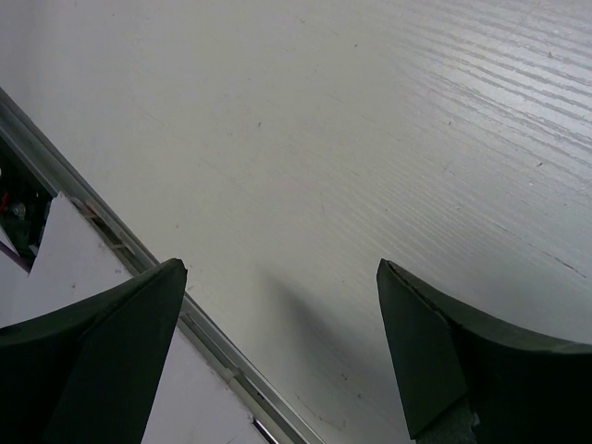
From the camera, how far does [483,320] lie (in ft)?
0.281

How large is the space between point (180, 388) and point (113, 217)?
0.156 meters

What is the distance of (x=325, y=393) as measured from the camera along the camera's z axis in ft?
0.680

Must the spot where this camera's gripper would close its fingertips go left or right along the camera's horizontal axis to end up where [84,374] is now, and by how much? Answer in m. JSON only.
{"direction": "left", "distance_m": 0.040}

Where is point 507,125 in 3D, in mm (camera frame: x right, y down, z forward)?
(89, -43, 152)

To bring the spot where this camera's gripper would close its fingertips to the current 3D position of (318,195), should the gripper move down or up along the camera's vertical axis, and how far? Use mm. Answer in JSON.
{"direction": "up", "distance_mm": 34}

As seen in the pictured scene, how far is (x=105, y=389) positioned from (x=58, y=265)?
13.24 inches

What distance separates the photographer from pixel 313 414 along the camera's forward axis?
21.3 cm

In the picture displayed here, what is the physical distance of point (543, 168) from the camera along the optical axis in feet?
0.478

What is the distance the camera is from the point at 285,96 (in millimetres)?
211

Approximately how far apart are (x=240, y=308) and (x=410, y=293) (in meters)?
0.152

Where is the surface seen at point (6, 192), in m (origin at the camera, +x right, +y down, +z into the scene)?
(-0.329, -0.040, 0.407)

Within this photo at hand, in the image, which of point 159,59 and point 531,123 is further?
point 159,59

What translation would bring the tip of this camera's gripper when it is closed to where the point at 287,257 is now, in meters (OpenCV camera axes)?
(0.001, 0.001, 0.067)

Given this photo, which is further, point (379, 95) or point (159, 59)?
point (159, 59)

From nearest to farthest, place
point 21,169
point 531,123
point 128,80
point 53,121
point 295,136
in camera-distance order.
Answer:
point 531,123, point 295,136, point 128,80, point 53,121, point 21,169

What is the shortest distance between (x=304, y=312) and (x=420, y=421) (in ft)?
0.380

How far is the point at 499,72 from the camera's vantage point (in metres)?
0.152

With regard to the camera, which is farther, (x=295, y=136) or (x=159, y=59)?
(x=159, y=59)

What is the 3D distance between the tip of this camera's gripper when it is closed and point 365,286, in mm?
61

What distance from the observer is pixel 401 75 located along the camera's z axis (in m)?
0.174

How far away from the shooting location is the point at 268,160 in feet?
0.722

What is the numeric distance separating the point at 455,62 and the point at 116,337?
0.170m

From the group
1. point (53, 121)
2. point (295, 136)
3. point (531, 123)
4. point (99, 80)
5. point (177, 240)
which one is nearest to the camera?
point (531, 123)

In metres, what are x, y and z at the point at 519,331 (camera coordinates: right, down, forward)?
(0.049, 0.023, 0.079)

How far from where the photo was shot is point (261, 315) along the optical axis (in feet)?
0.754

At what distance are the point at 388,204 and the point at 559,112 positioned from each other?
78 mm
